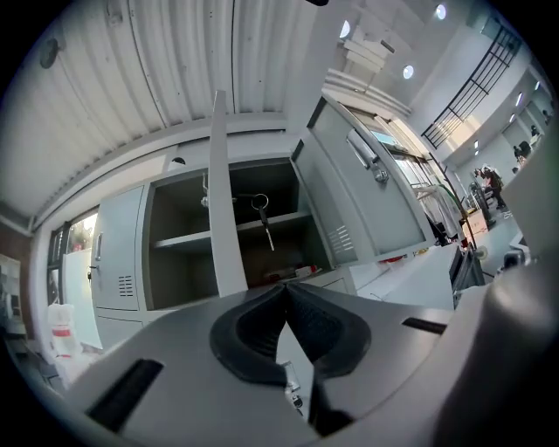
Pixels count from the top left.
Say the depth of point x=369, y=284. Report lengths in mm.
413 millimetres from the camera.

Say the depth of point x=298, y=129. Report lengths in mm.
1223 millimetres from the camera.

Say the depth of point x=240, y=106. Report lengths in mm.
1044 millimetres from the camera.

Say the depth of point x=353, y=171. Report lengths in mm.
260 millimetres from the camera.

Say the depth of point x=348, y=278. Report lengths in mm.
337 millimetres from the camera.

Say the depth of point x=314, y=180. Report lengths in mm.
386 millimetres from the camera.

